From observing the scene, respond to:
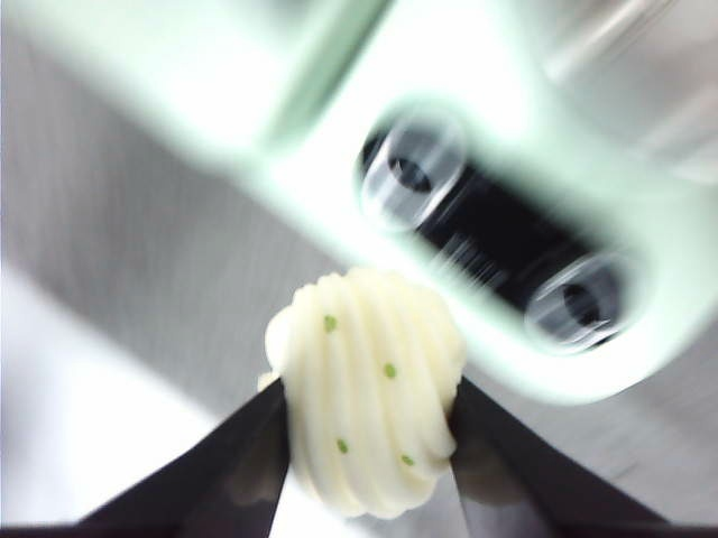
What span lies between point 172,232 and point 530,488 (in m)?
0.266

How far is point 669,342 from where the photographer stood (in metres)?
0.214

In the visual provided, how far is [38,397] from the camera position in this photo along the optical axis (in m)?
0.326

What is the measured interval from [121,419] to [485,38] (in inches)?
11.80

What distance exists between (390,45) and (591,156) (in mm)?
91

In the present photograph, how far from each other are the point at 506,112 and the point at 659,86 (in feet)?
0.175

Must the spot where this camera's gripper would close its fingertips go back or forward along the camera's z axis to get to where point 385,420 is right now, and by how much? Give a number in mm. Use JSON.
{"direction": "back", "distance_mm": 22}

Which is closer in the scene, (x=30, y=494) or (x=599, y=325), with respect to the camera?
(x=599, y=325)

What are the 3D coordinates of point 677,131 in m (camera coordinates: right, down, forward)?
(0.115, -0.051, 0.189)

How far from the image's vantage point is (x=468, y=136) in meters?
0.207

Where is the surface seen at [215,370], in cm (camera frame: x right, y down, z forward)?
(-9.2, 6.2, 30.6)

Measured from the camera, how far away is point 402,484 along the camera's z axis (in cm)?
10.0

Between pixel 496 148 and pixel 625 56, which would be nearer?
pixel 625 56

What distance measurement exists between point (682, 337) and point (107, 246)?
304 millimetres

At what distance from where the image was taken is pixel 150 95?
19.3cm

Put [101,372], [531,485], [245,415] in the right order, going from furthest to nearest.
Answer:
[101,372] > [245,415] > [531,485]

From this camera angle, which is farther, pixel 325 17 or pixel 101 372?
pixel 101 372

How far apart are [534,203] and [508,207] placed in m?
0.010

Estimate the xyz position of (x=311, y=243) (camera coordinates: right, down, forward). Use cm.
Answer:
(-3.2, -1.3, 28.4)

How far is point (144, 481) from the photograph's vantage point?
7.7 centimetres

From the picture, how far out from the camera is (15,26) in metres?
0.285

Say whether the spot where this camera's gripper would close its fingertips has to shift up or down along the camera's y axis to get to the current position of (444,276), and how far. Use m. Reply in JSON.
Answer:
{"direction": "up", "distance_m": 0.026}

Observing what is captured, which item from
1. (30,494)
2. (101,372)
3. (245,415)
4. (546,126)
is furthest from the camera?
(30,494)

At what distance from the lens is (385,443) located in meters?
0.100

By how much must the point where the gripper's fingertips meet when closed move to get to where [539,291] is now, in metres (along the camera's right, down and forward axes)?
(0.068, -0.020, 0.082)

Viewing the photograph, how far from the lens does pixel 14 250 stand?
31.2cm

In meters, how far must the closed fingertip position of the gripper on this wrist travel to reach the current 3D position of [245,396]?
0.204
